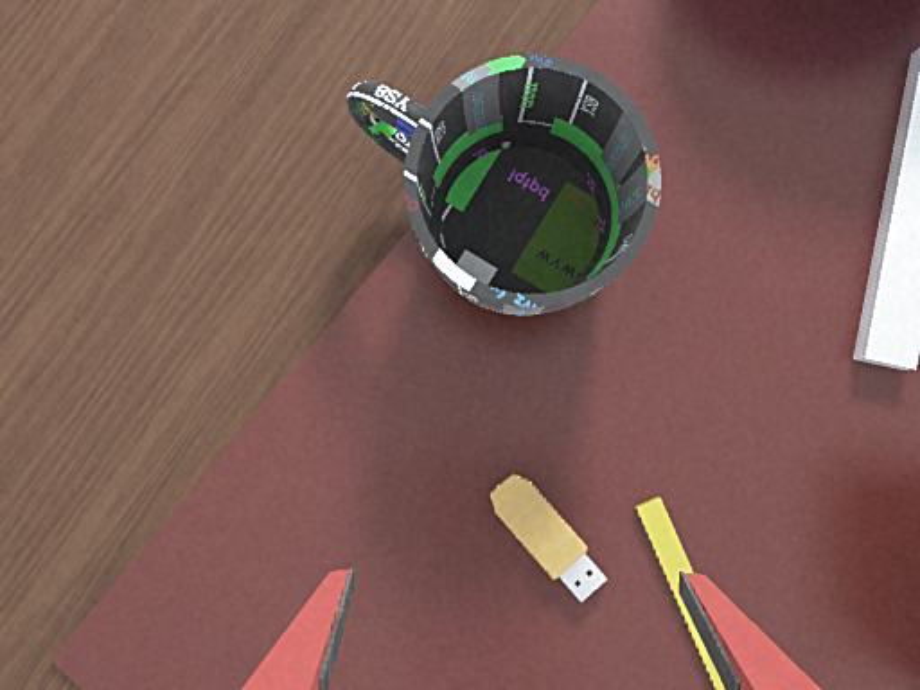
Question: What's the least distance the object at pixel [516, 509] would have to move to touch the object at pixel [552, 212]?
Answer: 0.055 m

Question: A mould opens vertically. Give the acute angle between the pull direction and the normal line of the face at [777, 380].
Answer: 0°

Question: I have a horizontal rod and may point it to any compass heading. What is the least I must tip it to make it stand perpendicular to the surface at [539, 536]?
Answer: 90°

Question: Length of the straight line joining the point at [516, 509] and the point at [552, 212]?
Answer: 0.104 m

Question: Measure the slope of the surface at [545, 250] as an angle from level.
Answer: 0°

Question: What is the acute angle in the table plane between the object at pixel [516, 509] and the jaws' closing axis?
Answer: 49°

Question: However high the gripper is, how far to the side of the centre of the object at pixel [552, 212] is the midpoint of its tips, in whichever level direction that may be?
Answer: 0.098 m

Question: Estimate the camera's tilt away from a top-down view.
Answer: 4°

